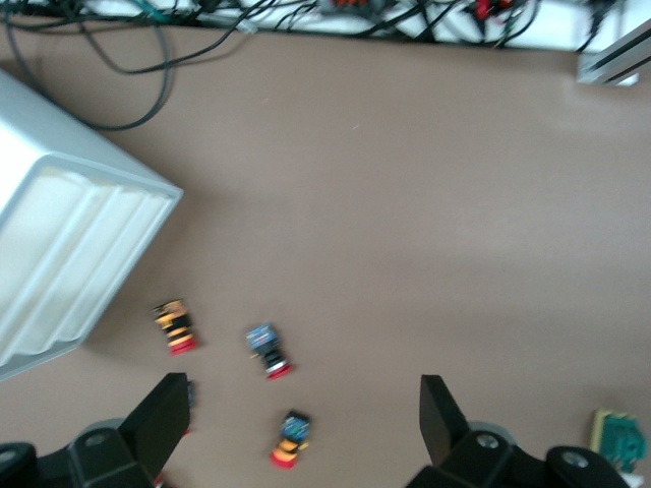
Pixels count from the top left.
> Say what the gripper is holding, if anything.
Nothing
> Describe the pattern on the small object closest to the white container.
Black and orange bands
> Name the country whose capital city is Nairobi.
Kenya
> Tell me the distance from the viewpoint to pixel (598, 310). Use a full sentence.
The estimated depth of pixel (598, 310) from the camera is 58.7 centimeters.
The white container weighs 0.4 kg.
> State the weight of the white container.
The white container weighs 0.4 kg.
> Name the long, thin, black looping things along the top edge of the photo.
Cables
